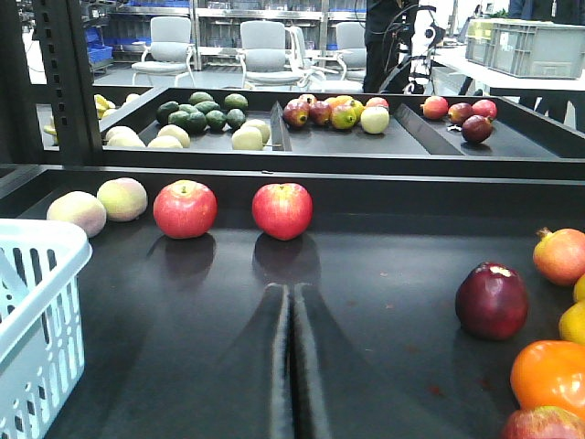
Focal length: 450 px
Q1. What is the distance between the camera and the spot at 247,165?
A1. 922 millimetres or so.

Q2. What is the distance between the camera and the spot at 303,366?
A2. 86 millimetres or so.

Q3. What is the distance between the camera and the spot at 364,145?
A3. 1244 millimetres or so.

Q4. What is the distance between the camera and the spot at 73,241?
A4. 419 millimetres or so.

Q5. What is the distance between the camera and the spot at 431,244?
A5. 741 millimetres or so.

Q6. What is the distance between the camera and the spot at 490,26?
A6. 2342 millimetres or so.

